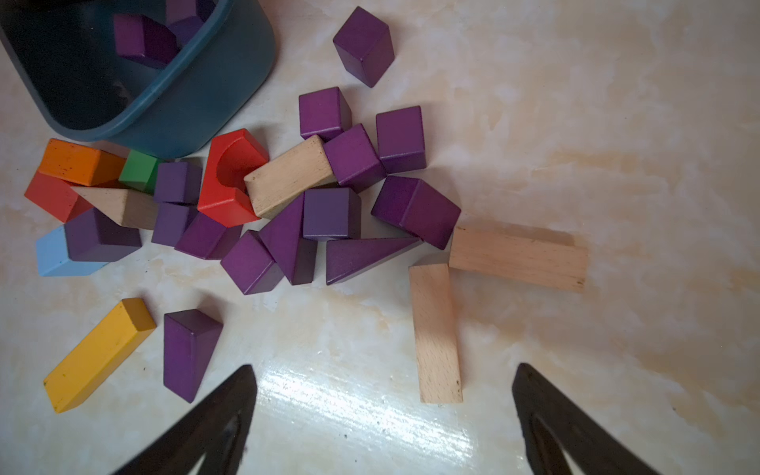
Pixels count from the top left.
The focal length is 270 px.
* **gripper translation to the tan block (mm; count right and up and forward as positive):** [-64, 38, 110]
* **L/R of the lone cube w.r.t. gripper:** left
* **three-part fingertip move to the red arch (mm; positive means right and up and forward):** [-111, 34, 125]
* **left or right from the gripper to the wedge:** left
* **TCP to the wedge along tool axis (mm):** 67
